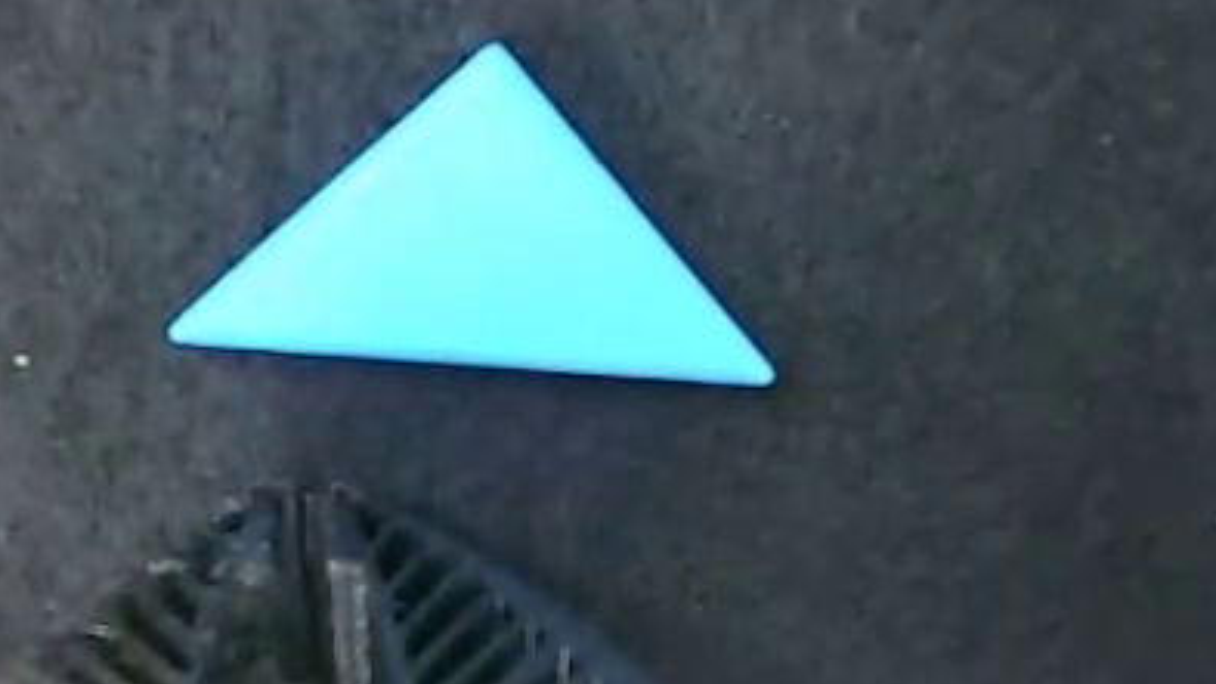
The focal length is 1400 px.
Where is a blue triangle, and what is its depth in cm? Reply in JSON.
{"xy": [474, 239], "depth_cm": 10.8}
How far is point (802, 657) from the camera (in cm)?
12.5
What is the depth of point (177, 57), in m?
0.114
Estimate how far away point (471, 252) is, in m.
0.108
